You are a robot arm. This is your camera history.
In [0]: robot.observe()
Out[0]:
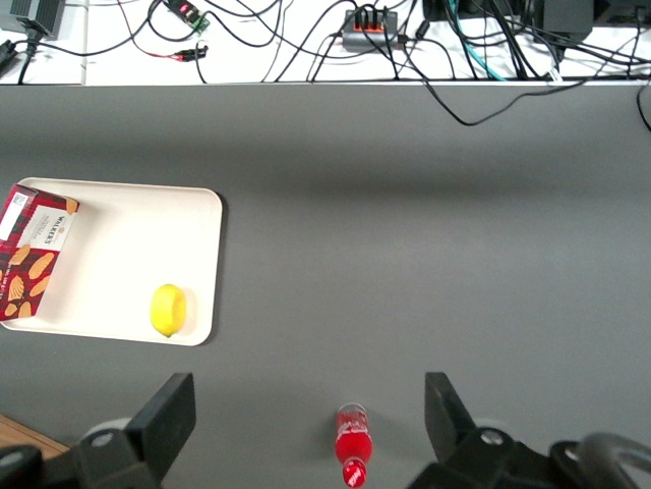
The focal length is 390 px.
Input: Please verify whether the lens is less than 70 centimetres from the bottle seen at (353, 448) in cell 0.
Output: Yep.
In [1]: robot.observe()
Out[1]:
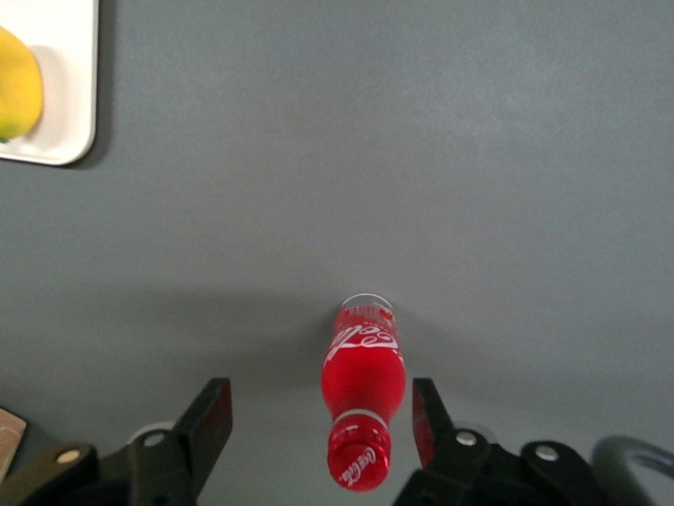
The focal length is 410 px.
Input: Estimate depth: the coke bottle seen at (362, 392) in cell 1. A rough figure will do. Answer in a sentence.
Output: I'd say 20 centimetres.
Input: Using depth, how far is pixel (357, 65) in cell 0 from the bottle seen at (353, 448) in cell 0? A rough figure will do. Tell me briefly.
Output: Best guess: 62 centimetres.
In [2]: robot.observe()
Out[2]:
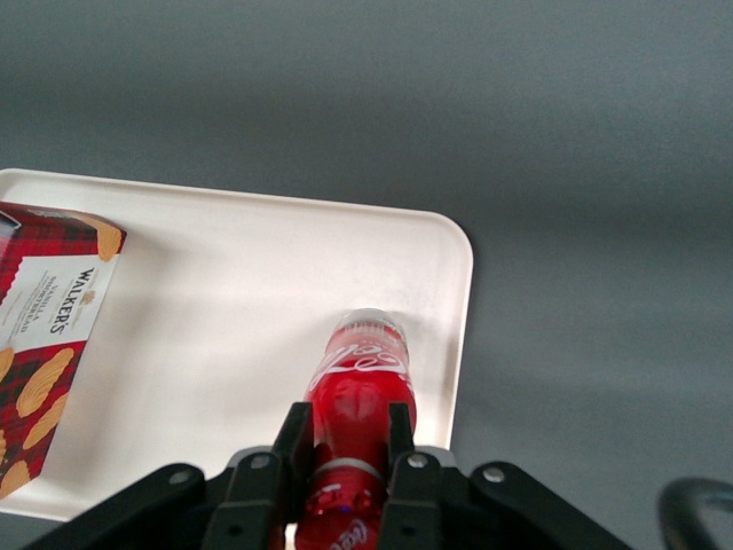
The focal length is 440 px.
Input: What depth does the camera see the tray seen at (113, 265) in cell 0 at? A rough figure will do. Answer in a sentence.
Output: It's roughly 68 centimetres from the lens.
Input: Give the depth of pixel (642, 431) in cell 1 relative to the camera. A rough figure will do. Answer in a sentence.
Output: It's roughly 35 centimetres from the lens.
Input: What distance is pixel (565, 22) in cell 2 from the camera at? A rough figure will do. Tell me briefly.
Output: 32 centimetres, roughly.
